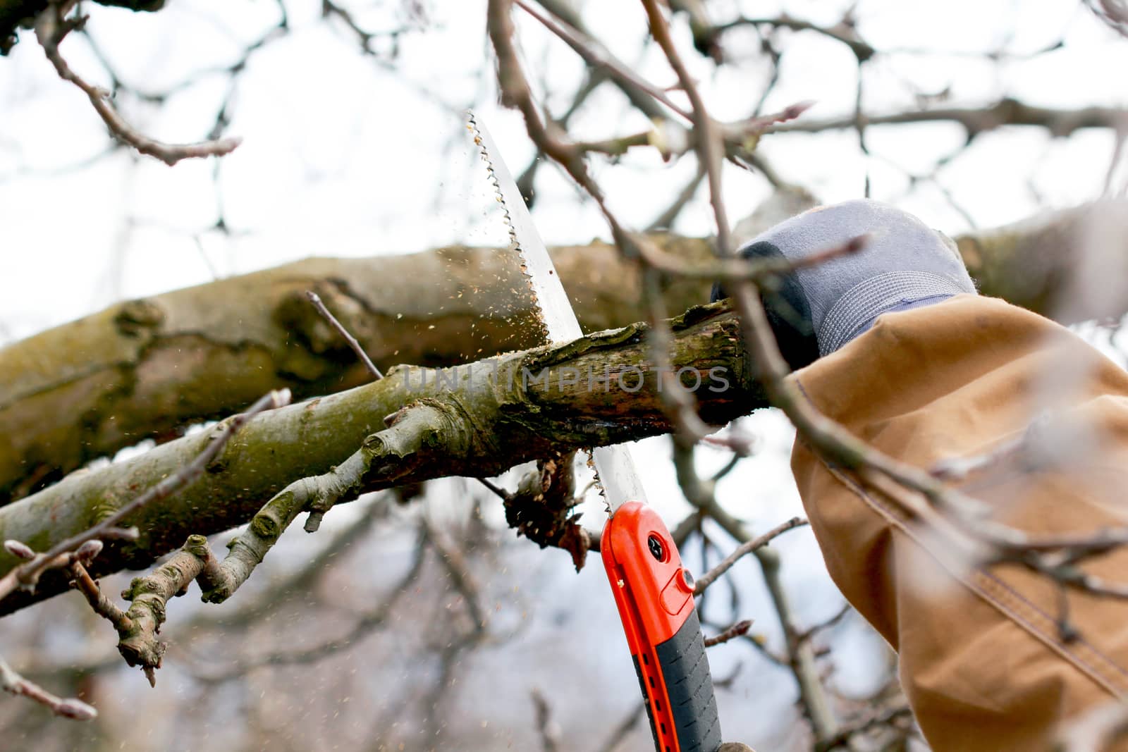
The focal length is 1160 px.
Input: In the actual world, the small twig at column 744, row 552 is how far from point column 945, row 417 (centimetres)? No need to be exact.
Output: The distance is about 22 centimetres.
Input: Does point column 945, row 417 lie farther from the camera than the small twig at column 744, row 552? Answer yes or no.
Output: no
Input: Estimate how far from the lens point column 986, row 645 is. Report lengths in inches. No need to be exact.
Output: 13 inches or so.
